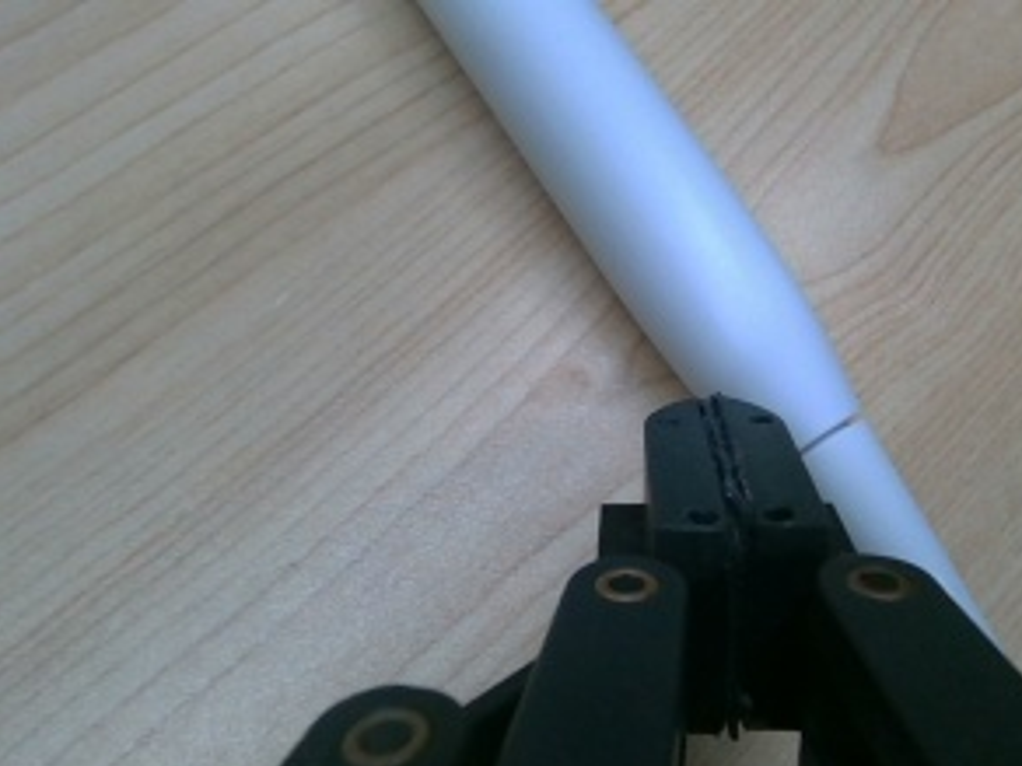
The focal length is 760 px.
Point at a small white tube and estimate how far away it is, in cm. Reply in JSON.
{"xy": [691, 264], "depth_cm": 11.5}
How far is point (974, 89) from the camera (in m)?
0.155
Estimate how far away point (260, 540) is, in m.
0.114
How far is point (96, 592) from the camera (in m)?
0.110
